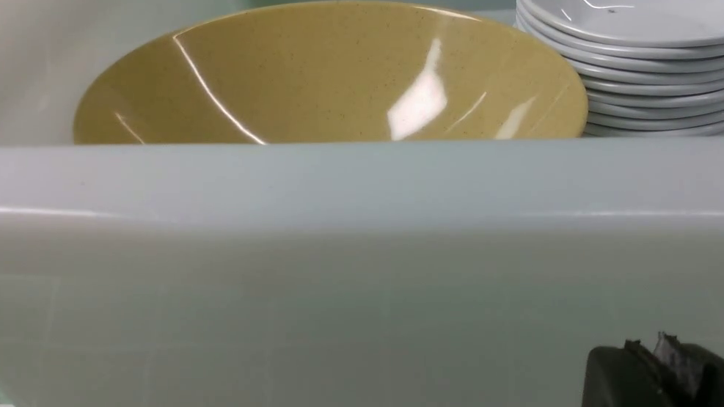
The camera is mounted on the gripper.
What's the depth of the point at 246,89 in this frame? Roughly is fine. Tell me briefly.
Maybe 37 cm.
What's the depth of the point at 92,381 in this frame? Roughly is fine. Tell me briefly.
Maybe 20 cm.
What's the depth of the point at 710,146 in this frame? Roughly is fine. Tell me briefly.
Maybe 14 cm.
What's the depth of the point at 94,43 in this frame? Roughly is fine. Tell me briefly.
Maybe 32 cm.
